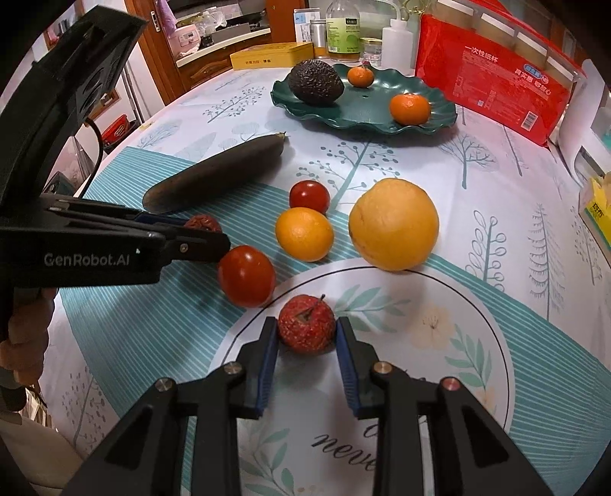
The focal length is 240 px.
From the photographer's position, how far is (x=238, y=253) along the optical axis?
0.410ft

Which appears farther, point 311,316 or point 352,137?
point 352,137

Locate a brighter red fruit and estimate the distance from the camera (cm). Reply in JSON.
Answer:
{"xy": [306, 322], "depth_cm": 10.6}

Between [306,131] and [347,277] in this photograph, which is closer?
[347,277]

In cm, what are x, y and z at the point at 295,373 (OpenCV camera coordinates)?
(-0.6, 6.1, 11.7)

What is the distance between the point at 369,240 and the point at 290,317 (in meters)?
0.055

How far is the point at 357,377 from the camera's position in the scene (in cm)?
7.5

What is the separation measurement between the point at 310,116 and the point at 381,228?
0.488ft

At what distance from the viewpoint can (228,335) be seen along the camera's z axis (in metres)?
0.130

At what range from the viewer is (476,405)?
50mm

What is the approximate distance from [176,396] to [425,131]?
25.9cm

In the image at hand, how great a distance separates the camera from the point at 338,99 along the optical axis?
244 mm

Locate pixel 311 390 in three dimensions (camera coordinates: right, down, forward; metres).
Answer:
(0.003, 0.069, 0.112)

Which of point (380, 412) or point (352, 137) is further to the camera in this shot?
point (352, 137)

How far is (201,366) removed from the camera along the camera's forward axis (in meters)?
0.122

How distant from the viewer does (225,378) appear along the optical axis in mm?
70

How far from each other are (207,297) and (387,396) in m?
0.123

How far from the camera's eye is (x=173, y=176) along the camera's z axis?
0.161 metres
